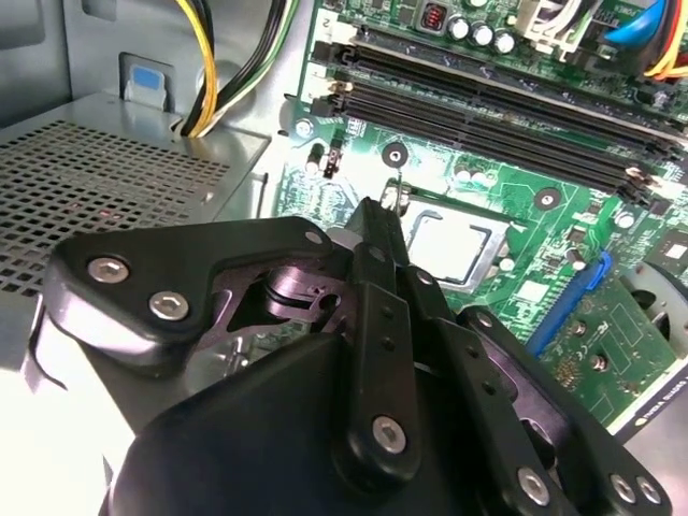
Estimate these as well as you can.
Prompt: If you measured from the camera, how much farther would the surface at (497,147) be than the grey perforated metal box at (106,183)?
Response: about 42 millimeters

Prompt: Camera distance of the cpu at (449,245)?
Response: about 214 millimeters

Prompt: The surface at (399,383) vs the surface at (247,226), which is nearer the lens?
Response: the surface at (399,383)

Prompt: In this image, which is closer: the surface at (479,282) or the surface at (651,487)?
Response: the surface at (651,487)

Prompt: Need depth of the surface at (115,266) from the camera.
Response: about 73 millimeters

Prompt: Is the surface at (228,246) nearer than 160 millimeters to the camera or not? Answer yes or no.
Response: yes

